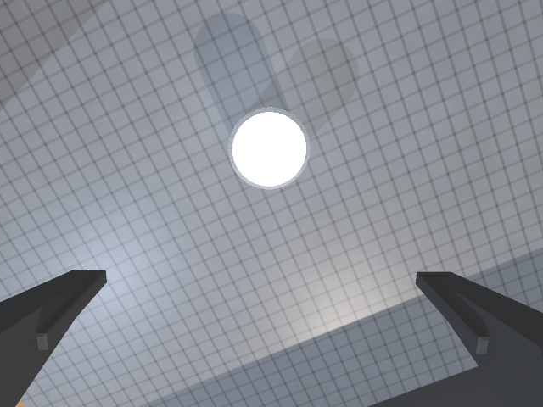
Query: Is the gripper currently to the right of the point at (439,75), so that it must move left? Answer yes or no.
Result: No.
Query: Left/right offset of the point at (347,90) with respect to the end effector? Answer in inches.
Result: 3.9 in right.
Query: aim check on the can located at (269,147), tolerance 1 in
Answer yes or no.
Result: Yes.
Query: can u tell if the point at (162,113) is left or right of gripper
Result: Left.
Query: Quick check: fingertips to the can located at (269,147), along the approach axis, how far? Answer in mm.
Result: Around 246 mm.
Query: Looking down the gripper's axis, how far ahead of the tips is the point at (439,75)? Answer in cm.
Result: Around 35.8 cm.
